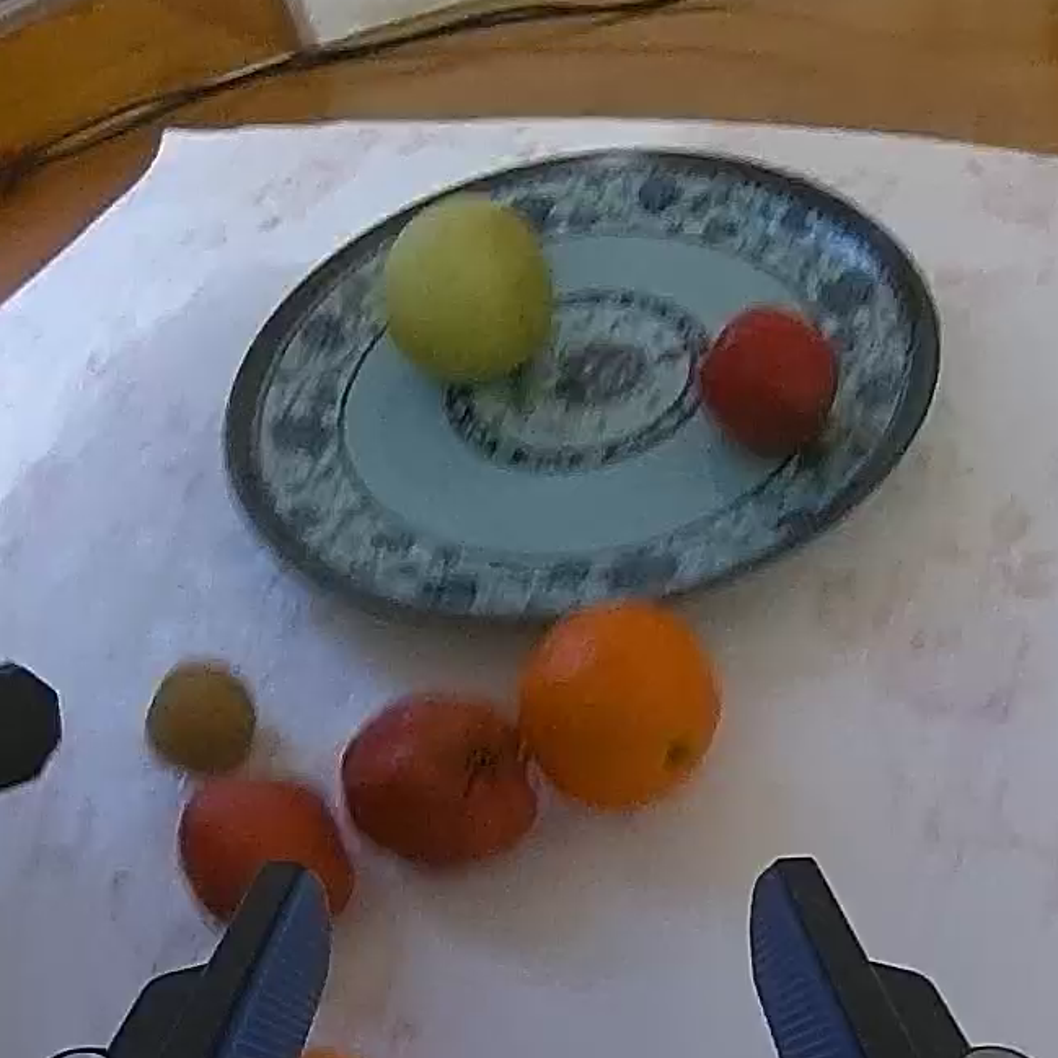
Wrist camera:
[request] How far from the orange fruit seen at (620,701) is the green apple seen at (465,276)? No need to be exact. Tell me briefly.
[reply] Roughly 12 centimetres.
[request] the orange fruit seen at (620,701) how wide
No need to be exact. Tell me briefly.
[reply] Around 3 centimetres across.
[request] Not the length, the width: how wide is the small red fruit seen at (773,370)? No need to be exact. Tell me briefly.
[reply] 3 centimetres wide.
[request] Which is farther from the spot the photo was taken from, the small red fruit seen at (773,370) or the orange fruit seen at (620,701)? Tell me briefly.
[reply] The small red fruit is farther.
